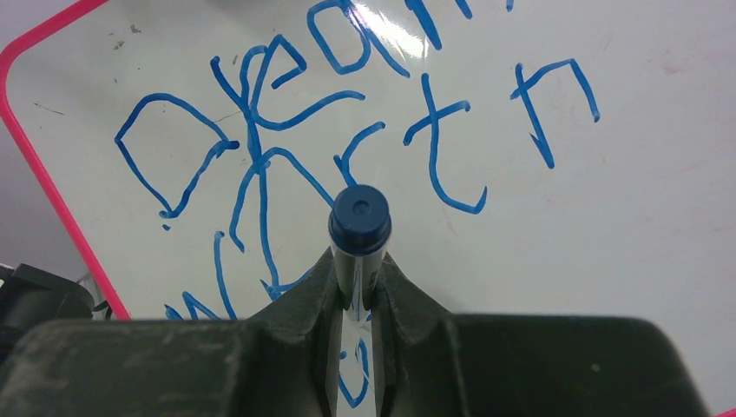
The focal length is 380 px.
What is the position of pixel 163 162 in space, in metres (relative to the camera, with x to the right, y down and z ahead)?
(-0.096, -0.022, 0.178)

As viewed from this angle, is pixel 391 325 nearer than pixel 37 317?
Yes

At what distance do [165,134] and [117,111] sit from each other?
0.025 m

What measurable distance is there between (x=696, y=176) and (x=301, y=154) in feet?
0.556

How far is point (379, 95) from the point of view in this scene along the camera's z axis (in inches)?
6.50

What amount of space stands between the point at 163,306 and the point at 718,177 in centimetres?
26.0

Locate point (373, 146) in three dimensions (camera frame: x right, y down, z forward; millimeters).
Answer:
(4, -27, 168)

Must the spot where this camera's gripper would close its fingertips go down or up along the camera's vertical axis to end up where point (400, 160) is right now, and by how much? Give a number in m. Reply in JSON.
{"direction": "up", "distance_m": 0.039}

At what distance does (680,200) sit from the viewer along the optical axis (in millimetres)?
158

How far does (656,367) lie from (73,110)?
0.227m

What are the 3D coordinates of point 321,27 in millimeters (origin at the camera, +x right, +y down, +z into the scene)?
(-19, -78, 163)

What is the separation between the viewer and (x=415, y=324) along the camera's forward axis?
0.074 metres

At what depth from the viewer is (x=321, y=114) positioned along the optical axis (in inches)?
6.64

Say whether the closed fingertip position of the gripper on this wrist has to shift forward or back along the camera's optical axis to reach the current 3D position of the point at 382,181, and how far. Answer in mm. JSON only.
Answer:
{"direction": "forward", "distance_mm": 21}

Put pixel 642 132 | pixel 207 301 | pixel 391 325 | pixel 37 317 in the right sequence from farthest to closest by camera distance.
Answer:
1. pixel 37 317
2. pixel 207 301
3. pixel 642 132
4. pixel 391 325

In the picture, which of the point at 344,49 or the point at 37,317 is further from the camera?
the point at 37,317

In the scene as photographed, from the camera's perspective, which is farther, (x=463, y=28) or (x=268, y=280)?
(x=268, y=280)

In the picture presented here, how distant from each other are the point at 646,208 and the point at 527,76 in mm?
76

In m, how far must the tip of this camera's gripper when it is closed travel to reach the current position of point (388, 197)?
0.034

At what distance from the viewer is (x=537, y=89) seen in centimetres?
15.8

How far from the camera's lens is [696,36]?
15.3cm

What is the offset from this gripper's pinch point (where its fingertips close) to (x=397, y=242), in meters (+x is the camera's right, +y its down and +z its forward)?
(0.018, -0.002, 0.024)

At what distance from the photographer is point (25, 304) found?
29.1 centimetres

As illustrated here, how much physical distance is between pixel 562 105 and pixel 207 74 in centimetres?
15.7

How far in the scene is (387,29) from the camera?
0.161 meters

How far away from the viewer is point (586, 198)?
16.1 centimetres

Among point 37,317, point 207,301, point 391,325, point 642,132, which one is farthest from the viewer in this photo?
point 37,317
